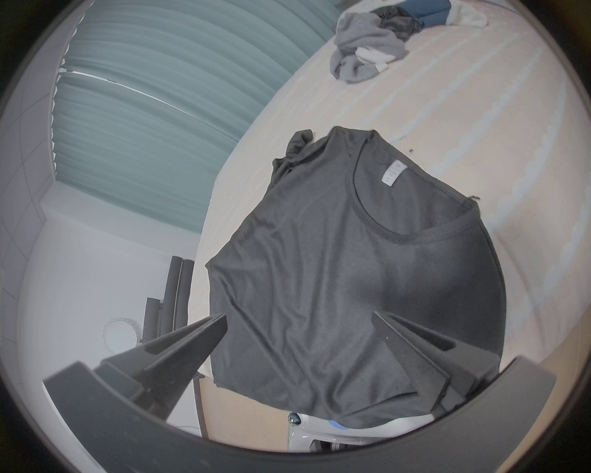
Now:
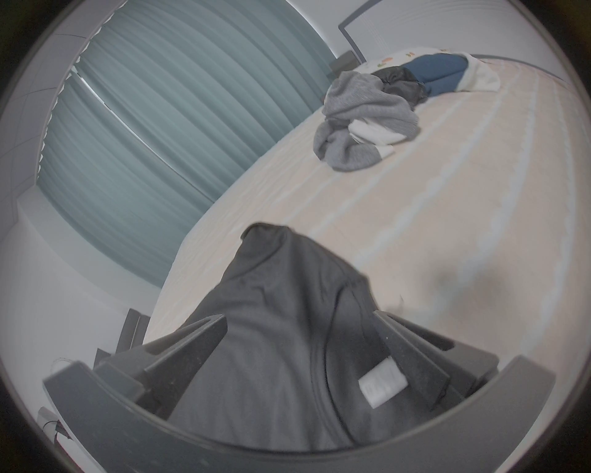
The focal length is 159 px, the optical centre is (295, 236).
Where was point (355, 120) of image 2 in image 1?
[359, 47]
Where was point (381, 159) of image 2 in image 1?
[379, 72]
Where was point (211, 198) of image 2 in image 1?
[235, 137]
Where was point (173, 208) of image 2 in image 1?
[200, 154]
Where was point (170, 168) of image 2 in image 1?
[191, 117]
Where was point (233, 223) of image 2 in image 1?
[269, 140]
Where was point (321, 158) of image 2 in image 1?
[337, 77]
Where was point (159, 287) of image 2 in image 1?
[198, 233]
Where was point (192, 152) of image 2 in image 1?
[210, 97]
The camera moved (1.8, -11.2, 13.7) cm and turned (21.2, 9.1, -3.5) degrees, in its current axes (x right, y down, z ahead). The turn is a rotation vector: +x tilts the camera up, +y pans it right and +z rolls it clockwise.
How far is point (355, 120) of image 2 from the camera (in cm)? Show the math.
In image 1: (359, 47)
Lens distortion: too large to triangulate
Depth by eye ≈ 23.8 cm
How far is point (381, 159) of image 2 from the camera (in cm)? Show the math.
In image 1: (379, 72)
Lens distortion: too large to triangulate
Depth by eye ≈ 21.0 cm
